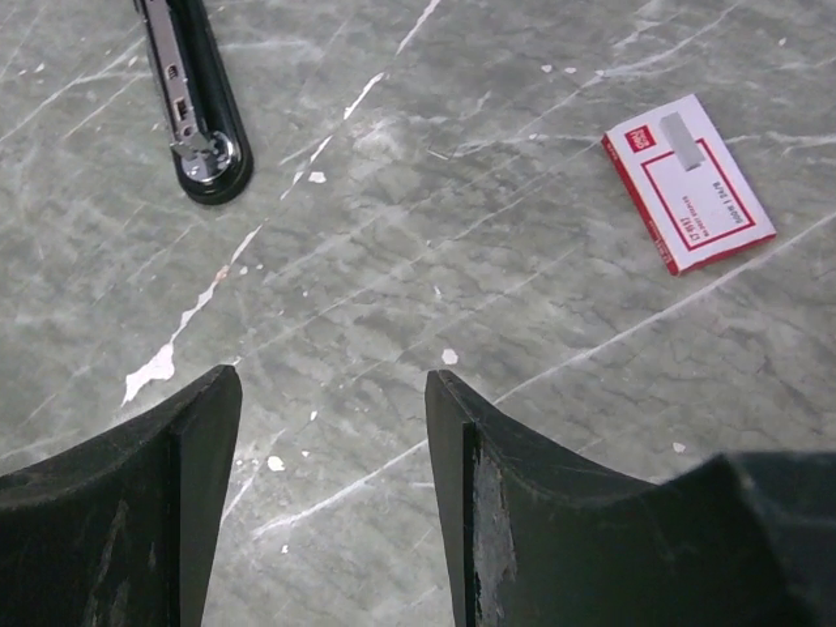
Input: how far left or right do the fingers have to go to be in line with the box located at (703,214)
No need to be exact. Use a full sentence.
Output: Compared with the fingertips, the box located at (703,214) sits off to the side by 15 centimetres to the right.
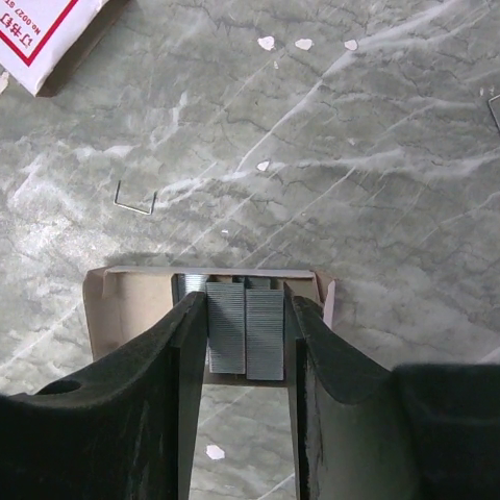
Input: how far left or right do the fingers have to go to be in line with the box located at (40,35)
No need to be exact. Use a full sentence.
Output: Compared with the fingertips, the box located at (40,35) sits off to the side by 6 centimetres to the left.
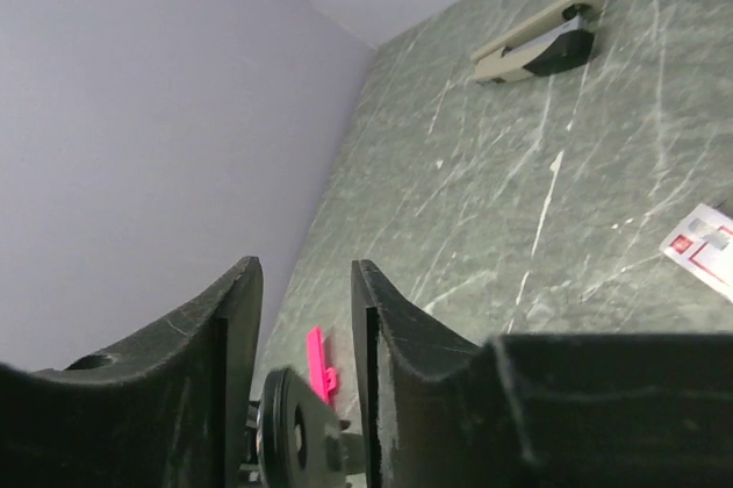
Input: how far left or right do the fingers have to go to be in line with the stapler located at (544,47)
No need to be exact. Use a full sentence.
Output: Compared with the fingertips, the stapler located at (544,47) sits off to the side by 21 centimetres to the right.
